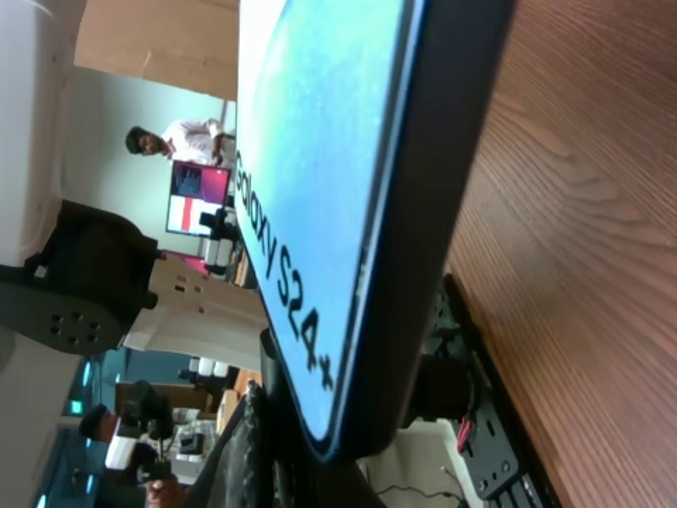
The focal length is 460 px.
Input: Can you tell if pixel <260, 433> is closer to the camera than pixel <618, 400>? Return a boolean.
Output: True
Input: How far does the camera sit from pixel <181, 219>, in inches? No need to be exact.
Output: ~146 inches.
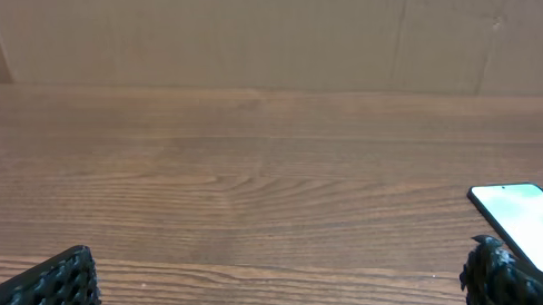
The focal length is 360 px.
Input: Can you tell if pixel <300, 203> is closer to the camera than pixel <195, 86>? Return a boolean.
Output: True
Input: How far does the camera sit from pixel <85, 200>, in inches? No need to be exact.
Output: ~15 inches.
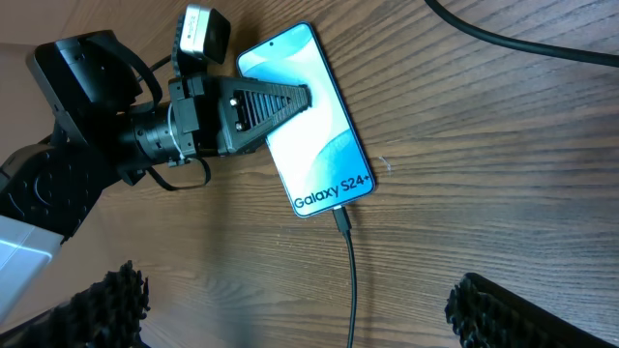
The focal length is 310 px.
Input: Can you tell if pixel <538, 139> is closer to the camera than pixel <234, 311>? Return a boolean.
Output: True
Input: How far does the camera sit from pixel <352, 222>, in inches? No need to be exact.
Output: ~12 inches.
